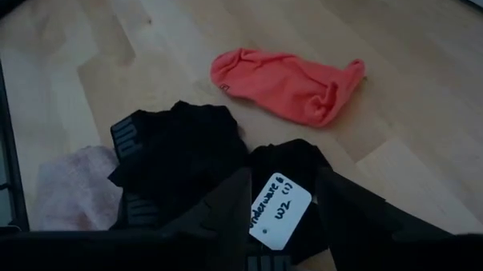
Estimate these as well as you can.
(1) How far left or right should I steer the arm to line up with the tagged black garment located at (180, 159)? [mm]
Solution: 80 to the left
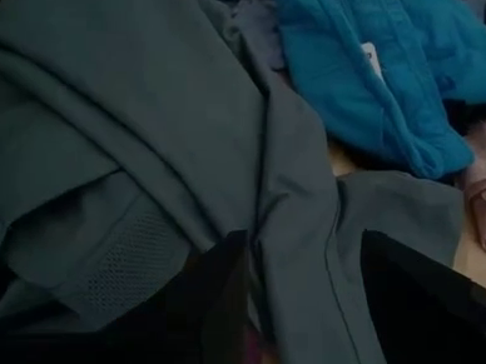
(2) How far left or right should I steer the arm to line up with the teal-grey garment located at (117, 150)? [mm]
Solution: 78 to the left
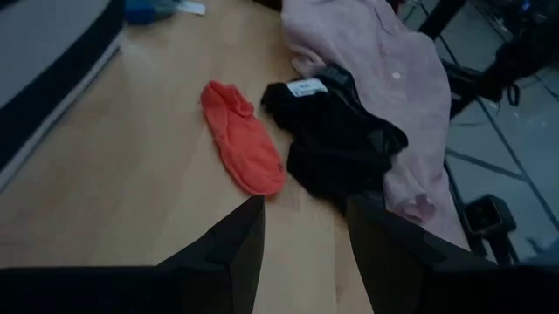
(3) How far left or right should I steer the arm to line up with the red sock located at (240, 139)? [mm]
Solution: 58 to the left
